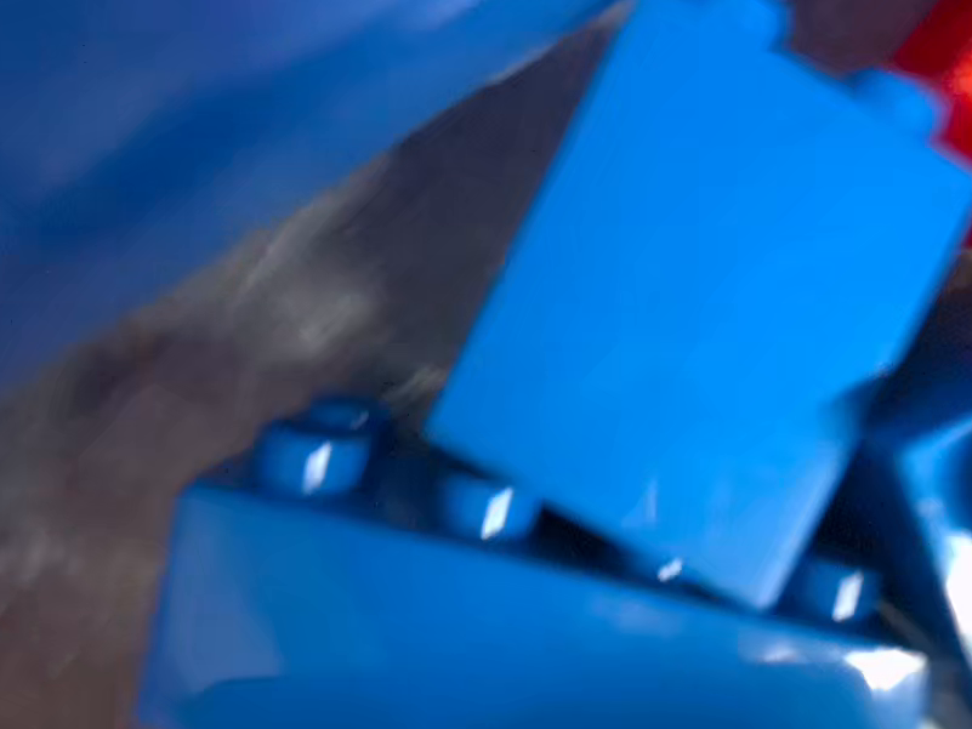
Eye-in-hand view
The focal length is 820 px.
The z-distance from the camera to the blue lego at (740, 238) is 6.5cm.
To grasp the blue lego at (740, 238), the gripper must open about 3.1cm.
